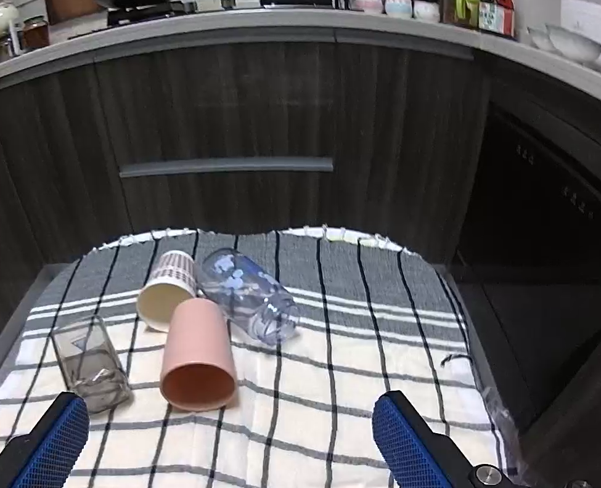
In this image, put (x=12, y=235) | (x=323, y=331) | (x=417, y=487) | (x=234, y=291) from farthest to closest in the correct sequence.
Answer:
1. (x=12, y=235)
2. (x=323, y=331)
3. (x=234, y=291)
4. (x=417, y=487)

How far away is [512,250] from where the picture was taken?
0.799m

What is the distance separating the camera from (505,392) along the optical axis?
0.765m

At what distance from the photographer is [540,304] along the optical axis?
67.9 centimetres

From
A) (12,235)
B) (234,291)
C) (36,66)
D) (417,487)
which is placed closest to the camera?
(417,487)

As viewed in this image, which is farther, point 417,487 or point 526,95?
point 526,95

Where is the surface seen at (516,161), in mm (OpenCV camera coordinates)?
(499, -199, 759)

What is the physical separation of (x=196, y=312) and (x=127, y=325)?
0.413 ft

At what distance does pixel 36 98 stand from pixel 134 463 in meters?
0.980

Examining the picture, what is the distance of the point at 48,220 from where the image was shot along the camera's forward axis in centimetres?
103.6

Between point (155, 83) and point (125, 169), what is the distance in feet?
0.875

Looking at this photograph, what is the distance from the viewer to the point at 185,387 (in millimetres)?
345

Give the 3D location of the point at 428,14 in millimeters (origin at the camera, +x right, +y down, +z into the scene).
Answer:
(429, -719, 989)

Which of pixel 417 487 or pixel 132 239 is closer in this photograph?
pixel 417 487

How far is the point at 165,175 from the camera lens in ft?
3.228

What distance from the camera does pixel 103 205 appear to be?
1.027 meters

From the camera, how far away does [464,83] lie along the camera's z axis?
2.824 feet

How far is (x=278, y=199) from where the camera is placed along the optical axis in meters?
1.048

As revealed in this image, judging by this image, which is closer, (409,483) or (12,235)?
(409,483)

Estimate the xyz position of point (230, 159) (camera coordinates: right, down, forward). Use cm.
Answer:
(-17.7, -22.6, 97.8)

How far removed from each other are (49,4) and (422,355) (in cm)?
167.4

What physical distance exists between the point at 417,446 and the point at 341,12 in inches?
34.74

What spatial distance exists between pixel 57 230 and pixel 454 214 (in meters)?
1.246
